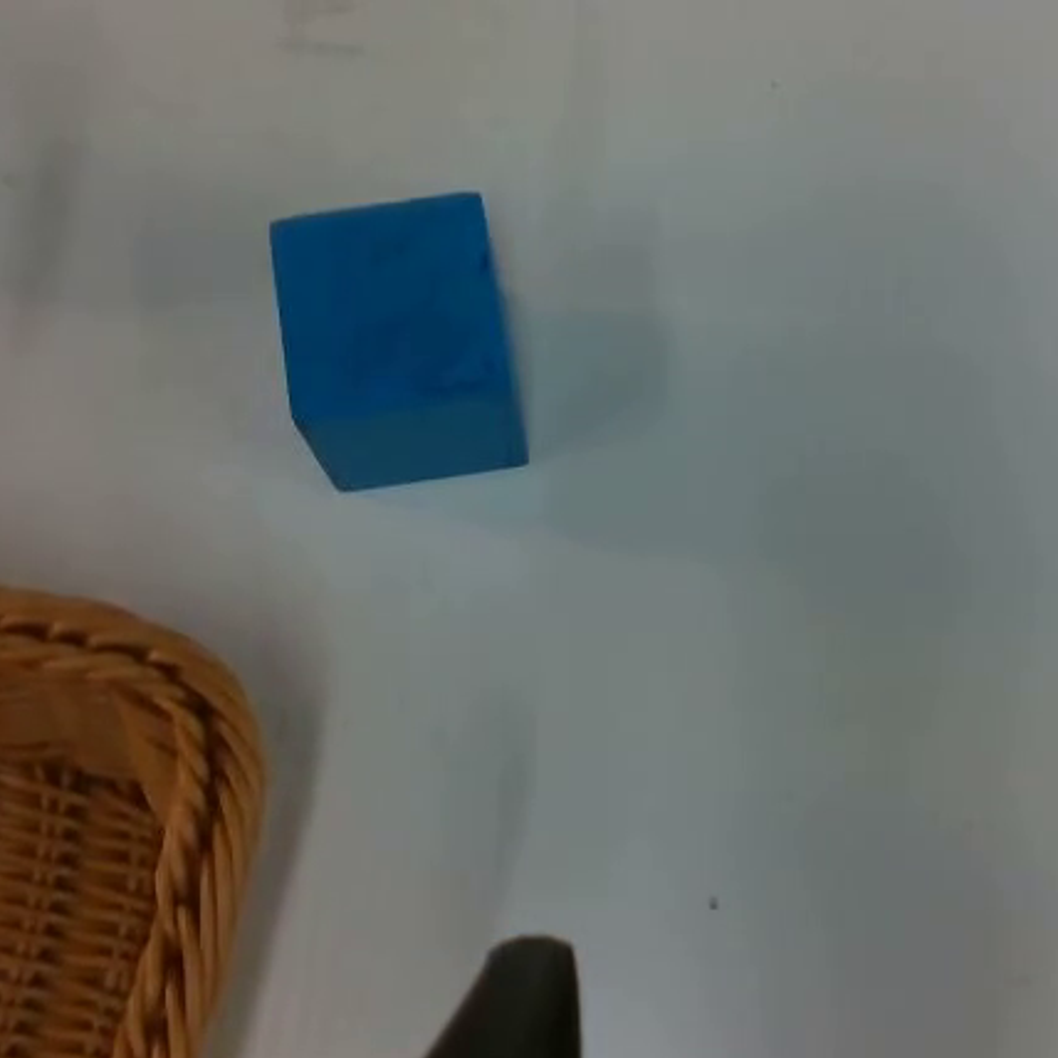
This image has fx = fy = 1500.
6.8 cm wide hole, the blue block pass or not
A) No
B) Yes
B
